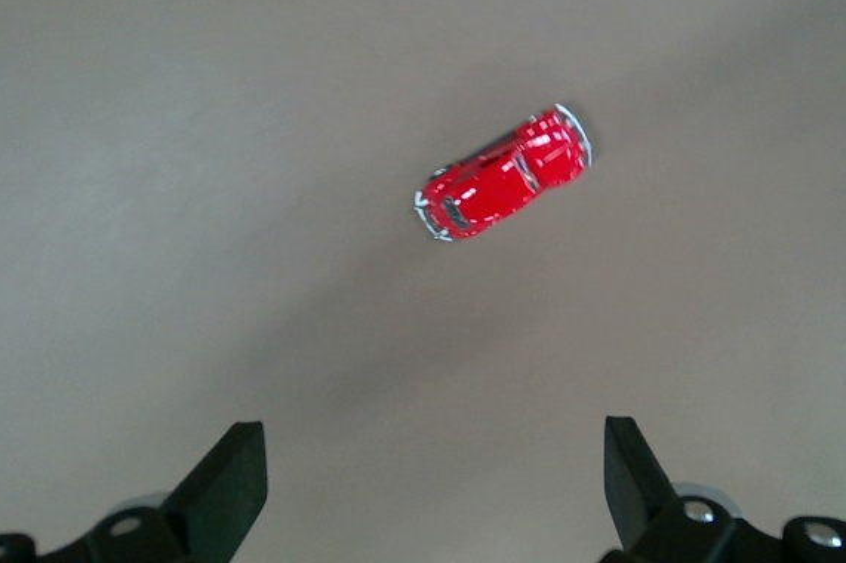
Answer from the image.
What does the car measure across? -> 44mm
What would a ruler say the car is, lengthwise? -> 121mm
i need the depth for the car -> 345mm
